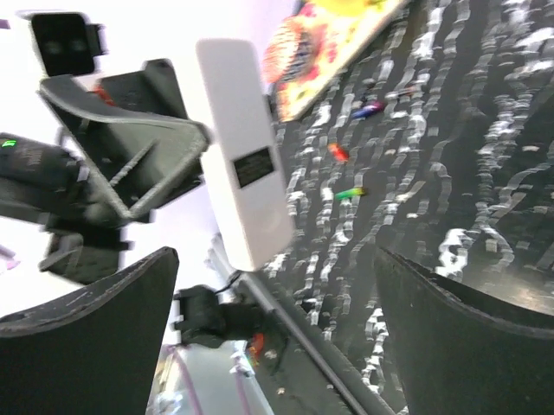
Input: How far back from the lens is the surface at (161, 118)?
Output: 0.184 metres.
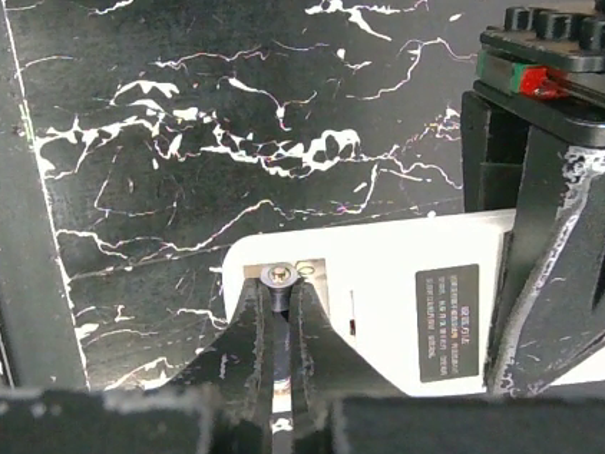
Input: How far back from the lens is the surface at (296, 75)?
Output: 0.361 metres.
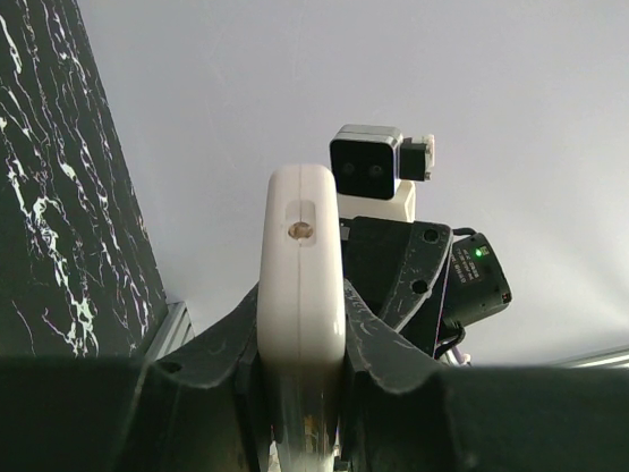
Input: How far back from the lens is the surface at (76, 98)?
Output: 0.526 metres.
